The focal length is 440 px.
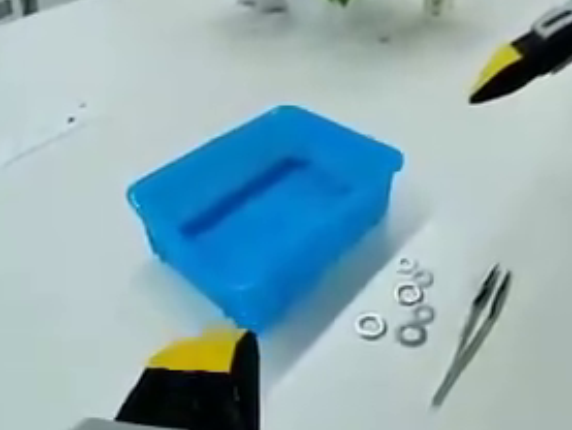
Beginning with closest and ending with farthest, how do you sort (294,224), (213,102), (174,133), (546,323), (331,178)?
(546,323), (294,224), (331,178), (174,133), (213,102)

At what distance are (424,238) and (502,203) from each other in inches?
3.47

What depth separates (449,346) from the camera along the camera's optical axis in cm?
24.2

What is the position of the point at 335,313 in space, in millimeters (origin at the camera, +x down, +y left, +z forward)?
(61, -28, 269)

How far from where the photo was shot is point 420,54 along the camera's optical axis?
0.599m

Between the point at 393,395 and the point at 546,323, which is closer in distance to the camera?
the point at 393,395

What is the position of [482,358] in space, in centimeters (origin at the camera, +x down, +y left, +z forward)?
(9.0, -10.9, 23.2)

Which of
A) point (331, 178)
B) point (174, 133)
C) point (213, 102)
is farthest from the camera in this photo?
point (213, 102)

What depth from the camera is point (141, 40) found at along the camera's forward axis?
64.5 cm

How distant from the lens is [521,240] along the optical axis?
0.303m

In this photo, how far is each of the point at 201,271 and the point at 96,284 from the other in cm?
10.7

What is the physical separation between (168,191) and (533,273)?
0.268 meters

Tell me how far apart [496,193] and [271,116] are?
20.6cm

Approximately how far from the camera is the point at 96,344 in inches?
9.91

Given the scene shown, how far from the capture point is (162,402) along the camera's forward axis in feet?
0.279

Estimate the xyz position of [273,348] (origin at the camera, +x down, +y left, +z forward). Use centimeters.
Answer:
(7.8, 1.1, 25.2)

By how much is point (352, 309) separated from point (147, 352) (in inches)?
5.19

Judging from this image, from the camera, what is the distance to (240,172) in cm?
35.2

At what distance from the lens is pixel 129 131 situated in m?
0.438

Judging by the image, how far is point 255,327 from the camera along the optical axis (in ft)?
0.832

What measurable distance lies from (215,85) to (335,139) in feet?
0.759

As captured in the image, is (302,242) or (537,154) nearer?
(302,242)

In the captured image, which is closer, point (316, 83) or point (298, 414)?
point (298, 414)
